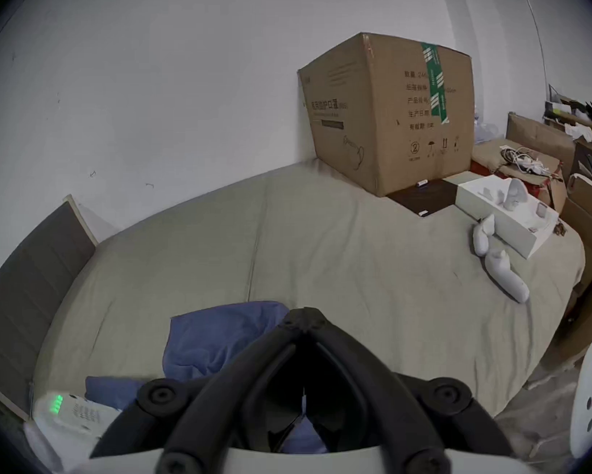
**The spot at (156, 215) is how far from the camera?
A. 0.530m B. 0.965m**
B

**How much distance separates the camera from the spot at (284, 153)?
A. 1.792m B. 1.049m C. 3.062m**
B

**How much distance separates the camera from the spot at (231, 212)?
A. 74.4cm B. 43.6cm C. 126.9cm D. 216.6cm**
A

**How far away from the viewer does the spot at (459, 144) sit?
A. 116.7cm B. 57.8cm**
B

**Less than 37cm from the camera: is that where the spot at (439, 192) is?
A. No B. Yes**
A

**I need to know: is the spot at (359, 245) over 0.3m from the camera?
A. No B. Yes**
B

